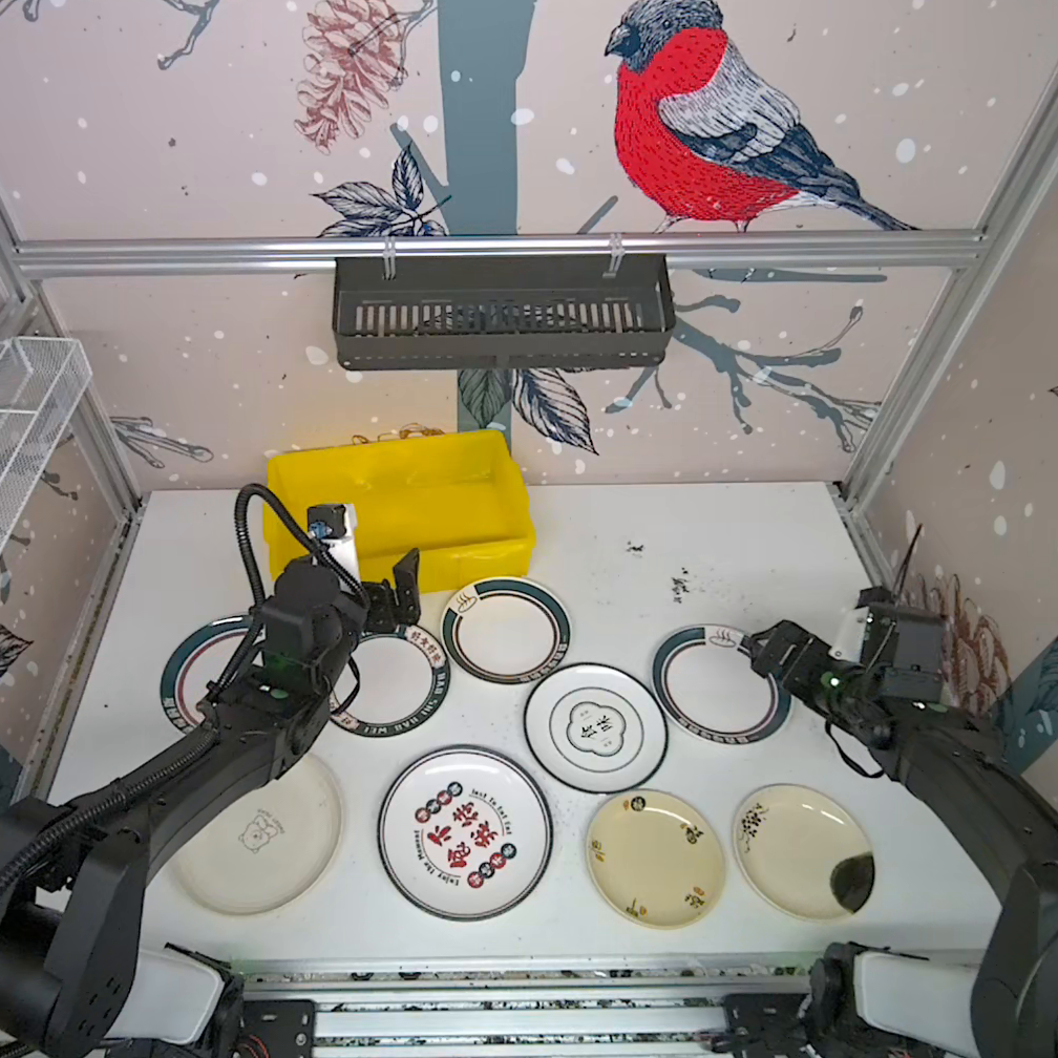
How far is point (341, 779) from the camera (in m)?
0.930
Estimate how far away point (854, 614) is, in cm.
109.7
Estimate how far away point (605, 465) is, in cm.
126.4
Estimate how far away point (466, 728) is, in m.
0.975
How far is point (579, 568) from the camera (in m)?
1.146
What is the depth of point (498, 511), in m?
1.233
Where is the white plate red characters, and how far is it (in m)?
(465, 832), 0.880 m
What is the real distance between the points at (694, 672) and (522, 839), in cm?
32.7
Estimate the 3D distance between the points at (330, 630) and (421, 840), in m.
0.337
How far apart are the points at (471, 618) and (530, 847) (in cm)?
33.2
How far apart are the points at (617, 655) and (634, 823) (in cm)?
23.5
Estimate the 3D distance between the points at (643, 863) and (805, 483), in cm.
72.2
